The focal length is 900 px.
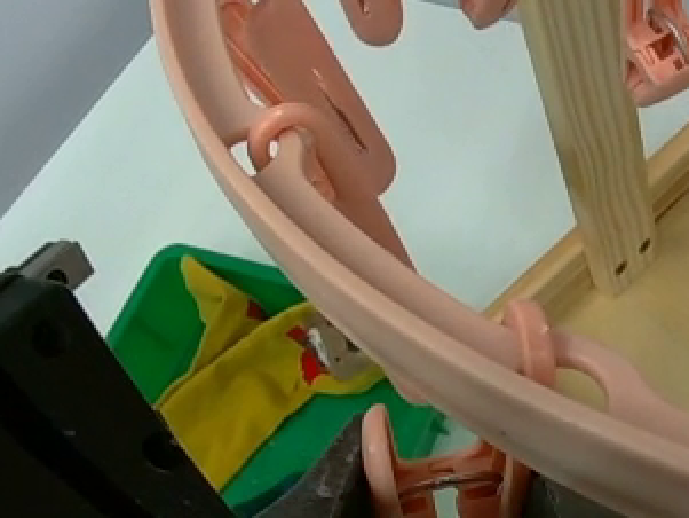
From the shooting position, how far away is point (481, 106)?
0.71 m

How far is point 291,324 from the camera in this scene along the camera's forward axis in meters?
0.59

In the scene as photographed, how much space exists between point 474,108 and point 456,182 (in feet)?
0.23

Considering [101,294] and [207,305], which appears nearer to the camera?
[207,305]

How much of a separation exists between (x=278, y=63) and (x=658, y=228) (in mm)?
451

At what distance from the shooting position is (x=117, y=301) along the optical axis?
2.405 ft

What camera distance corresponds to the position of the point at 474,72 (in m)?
0.73

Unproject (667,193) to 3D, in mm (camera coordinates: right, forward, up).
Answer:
(211, 568, 43)

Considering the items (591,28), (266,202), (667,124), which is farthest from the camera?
(667,124)

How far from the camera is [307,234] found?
12.3cm

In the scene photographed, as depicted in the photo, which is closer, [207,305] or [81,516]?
[81,516]

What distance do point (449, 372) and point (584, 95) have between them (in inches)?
13.91

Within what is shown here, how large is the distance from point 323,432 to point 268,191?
485mm

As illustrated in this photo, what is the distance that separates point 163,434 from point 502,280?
1.459 ft

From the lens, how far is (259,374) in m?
0.62

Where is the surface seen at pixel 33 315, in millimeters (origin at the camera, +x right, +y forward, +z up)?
(-60, 182, -11)

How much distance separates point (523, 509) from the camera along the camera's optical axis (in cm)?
11.9

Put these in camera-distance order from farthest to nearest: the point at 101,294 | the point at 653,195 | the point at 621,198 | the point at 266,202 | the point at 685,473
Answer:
the point at 101,294, the point at 653,195, the point at 621,198, the point at 266,202, the point at 685,473

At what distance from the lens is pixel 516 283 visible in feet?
1.80

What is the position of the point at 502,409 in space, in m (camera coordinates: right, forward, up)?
(0.018, 0.103, -0.017)

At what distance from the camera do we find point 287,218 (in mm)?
125

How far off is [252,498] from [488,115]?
1.113ft
